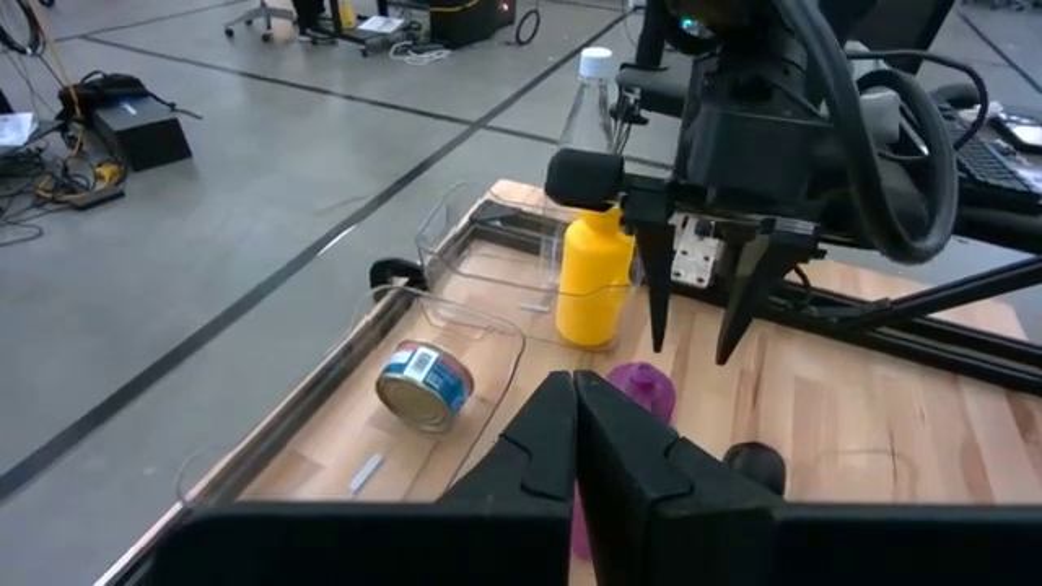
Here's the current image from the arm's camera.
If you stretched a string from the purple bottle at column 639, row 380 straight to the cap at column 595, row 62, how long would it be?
33.3 centimeters.
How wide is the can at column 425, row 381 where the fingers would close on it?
7.7 centimeters.
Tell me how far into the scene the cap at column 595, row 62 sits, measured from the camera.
50.9 centimeters.
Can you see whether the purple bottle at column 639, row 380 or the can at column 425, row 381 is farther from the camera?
The can.
